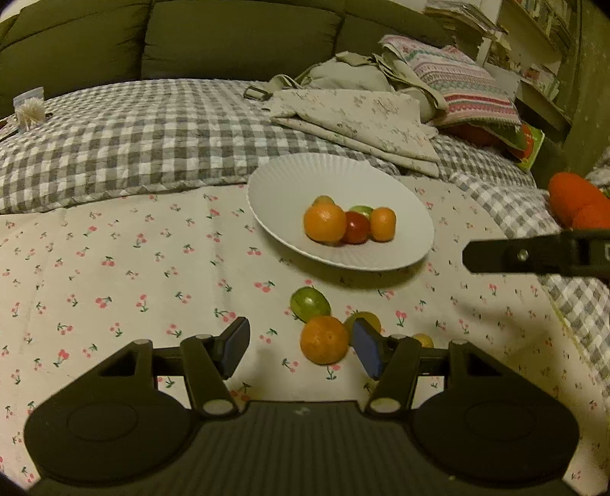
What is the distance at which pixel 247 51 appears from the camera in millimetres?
633

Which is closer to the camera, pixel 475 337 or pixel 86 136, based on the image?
pixel 475 337

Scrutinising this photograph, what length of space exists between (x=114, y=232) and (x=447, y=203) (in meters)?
0.458

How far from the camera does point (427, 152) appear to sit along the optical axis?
0.447 m

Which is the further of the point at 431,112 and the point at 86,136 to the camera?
the point at 431,112

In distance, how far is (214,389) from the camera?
6.8 cm

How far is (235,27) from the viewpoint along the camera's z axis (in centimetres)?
59.2

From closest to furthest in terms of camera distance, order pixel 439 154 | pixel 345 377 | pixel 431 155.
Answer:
pixel 345 377, pixel 431 155, pixel 439 154

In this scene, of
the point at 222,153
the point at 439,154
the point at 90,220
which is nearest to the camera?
the point at 90,220

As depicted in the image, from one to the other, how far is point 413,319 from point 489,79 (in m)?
0.742

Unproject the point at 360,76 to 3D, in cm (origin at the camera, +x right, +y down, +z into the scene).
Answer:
(14.3, -42.8, 56.9)

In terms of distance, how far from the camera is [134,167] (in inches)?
11.75

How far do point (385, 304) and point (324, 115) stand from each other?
32.4 centimetres

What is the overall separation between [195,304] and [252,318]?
0.164ft

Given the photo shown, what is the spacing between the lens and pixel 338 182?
370mm

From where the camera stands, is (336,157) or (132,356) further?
(336,157)

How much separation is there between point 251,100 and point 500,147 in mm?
711

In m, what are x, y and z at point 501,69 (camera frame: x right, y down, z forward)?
(1.026, -0.960, 0.936)

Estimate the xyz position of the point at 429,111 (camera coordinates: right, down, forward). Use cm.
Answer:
(28.9, -32.6, 53.0)

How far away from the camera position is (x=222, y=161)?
34.0 centimetres

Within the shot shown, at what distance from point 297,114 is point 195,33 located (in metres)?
0.535

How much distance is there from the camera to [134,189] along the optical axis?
30.1 centimetres

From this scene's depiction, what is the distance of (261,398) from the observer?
18.3 cm
